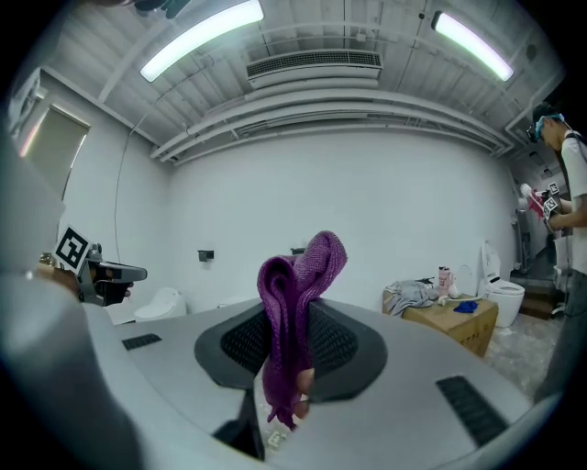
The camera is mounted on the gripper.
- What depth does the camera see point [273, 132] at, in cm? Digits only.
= 143.2
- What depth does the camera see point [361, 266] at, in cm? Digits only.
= 121.0
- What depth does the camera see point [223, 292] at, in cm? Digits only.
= 139.5
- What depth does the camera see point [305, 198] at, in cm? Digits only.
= 136.4
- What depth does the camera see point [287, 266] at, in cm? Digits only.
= 10.0
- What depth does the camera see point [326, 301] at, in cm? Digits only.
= 9.4
